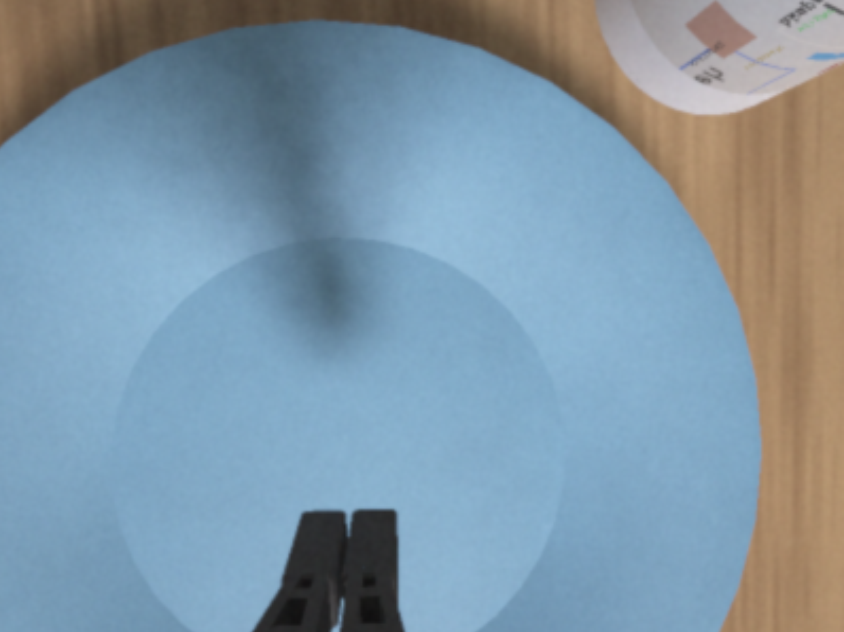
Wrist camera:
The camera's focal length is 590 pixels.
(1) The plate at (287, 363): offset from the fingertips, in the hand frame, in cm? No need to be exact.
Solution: 2 left, 2 up, 4 forward
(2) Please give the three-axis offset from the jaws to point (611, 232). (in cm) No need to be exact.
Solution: 6 right, 5 up, 4 forward
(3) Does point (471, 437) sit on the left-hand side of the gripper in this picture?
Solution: no
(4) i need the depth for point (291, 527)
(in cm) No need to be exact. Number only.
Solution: 14
